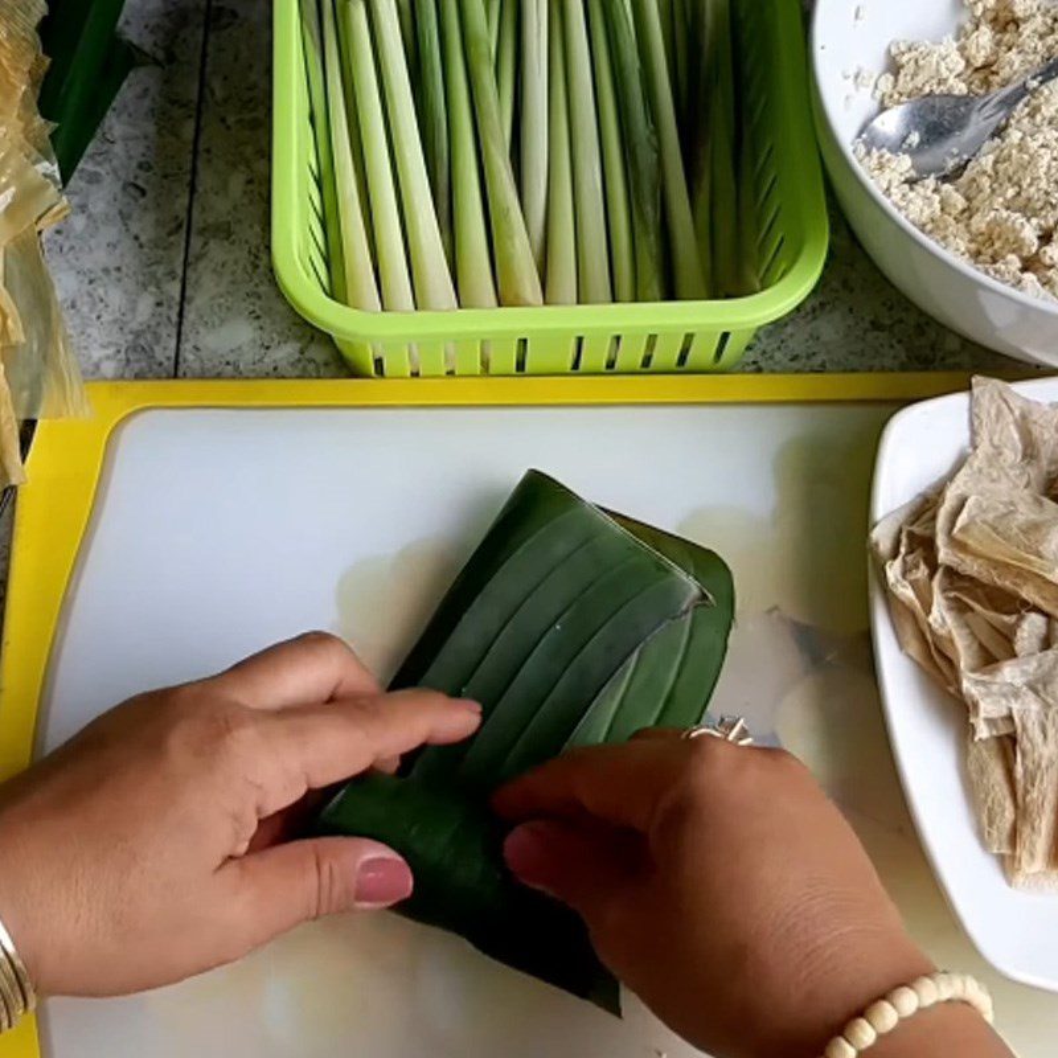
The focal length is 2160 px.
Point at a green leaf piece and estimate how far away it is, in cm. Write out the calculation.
Position in the image: (542, 693)
Edges: (443, 927), (622, 519)
Size in pixels = √((622 − 443)² + (927 − 519)²) = 446 px
Physical size ≈ 15.9 cm
Distance from the camera = focal length × physical size ÷ size in pixels = 2160 × 15.9 ÷ 446 = 77.0 cm
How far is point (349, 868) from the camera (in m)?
0.70
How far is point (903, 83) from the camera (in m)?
0.83
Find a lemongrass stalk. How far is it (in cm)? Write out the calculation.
Position in the image: (746, 214)
Edges: (735, 85), (749, 291)
Size in pixels = √((749 − 735)² + (291 − 85)²) = 206 px
Physical size ≈ 8.3 cm
Distance from the camera = focal length × physical size ÷ size in pixels = 2160 × 8.3 ÷ 206 = 87.0 cm
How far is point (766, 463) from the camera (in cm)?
83.5
